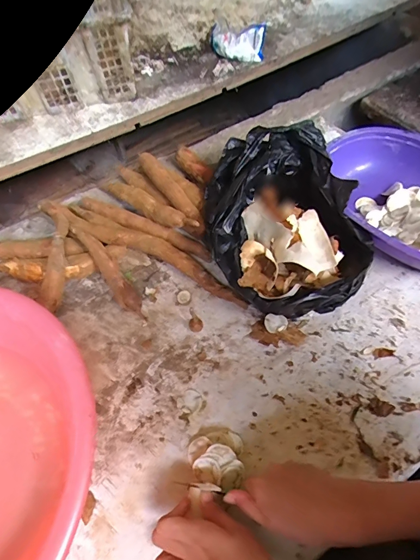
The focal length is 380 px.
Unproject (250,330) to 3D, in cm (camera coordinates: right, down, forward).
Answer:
(5.6, 6.9, 52.1)

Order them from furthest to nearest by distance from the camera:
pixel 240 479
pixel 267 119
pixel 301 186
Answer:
pixel 267 119
pixel 301 186
pixel 240 479

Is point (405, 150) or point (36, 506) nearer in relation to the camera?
point (36, 506)

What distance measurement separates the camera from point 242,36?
815 mm

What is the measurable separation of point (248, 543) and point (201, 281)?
1.062ft

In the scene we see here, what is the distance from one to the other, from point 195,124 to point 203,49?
0.76 metres

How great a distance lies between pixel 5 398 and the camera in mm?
476

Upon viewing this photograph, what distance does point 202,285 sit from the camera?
21.85 inches

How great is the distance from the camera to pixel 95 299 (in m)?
0.57

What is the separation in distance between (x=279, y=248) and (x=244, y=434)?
24.5 cm

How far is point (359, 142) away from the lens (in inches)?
24.62

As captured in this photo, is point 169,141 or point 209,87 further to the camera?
point 169,141

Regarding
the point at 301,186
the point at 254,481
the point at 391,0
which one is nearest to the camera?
the point at 254,481

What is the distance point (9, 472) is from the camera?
17.02 inches

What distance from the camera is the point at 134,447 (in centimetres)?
44.8

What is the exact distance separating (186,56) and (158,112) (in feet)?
0.70

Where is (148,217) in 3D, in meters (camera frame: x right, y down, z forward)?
(-0.101, -0.102, 0.618)

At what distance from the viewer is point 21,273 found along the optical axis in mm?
579

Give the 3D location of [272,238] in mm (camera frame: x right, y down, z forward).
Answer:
(88, -59, 537)

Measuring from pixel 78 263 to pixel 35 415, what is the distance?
223 mm

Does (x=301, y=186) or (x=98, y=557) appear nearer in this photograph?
(x=98, y=557)

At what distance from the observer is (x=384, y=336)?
0.49 metres

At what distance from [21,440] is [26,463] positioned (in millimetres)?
27
